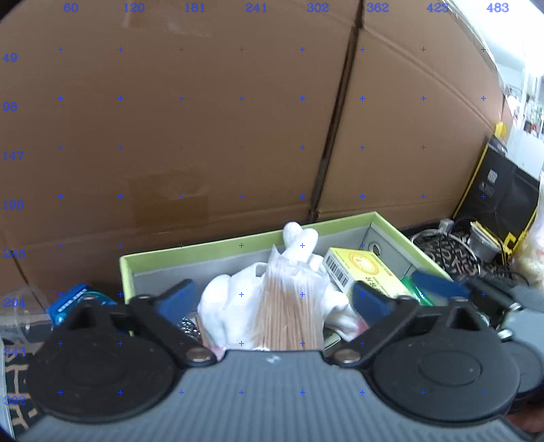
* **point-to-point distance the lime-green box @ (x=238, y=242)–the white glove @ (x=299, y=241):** 5 cm.
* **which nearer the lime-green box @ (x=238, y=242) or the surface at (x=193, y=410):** The surface at (x=193, y=410).
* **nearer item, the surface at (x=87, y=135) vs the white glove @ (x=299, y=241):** The surface at (x=87, y=135).
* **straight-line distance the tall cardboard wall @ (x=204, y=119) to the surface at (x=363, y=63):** 17 cm.
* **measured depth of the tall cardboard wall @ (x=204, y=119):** 18 cm.
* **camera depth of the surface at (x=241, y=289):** 19 cm.
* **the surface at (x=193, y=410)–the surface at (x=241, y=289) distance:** 15 cm.
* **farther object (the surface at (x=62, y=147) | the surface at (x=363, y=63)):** The surface at (x=363, y=63).
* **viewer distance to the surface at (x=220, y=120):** 19 cm.
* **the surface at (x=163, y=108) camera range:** 16 cm.
